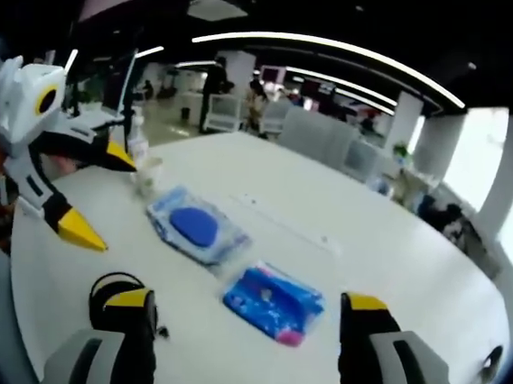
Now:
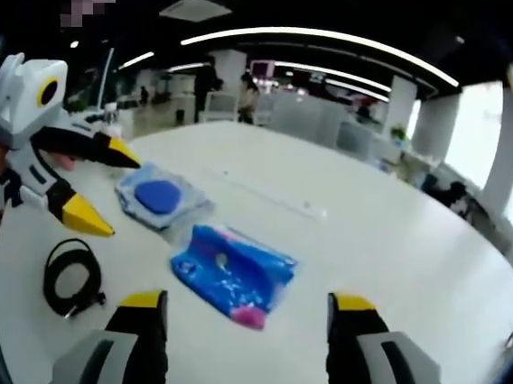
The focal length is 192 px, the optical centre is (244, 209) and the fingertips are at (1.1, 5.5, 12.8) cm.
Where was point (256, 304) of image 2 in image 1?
[294, 328]
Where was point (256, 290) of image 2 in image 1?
[293, 318]
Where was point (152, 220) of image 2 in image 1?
[196, 253]
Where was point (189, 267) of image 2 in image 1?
[240, 300]
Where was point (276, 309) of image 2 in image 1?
[310, 334]
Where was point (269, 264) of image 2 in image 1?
[303, 298]
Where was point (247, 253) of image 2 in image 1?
[287, 290]
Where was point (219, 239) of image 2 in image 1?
[266, 278]
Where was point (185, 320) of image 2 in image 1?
[241, 344]
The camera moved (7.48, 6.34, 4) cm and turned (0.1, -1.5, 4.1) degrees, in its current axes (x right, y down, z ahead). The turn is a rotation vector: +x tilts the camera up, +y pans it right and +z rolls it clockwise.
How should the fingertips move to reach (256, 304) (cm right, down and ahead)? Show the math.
In image 1: (294, 328)
Lens distortion: too large to triangulate
Estimated depth ≈ 18.1 cm
Right of the camera ≈ 1.3 cm
Down from the camera ≈ 9.8 cm
Offset = (right, down, depth) - fingertips = (1.3, 9.8, 18.1) - (1.1, 5.5, 12.8) = (0.2, 4.3, 5.3) cm
Would the fingertips close on that exact spot? no
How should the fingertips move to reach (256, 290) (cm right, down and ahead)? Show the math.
In image 1: (293, 318)
Lens distortion: too large to triangulate
Estimated depth ≈ 19.3 cm
Right of the camera ≈ 1.3 cm
Down from the camera ≈ 8.7 cm
Offset = (right, down, depth) - fingertips = (1.3, 8.7, 19.3) - (1.1, 5.5, 12.8) = (0.2, 3.2, 6.5) cm
Would the fingertips close on that exact spot? no
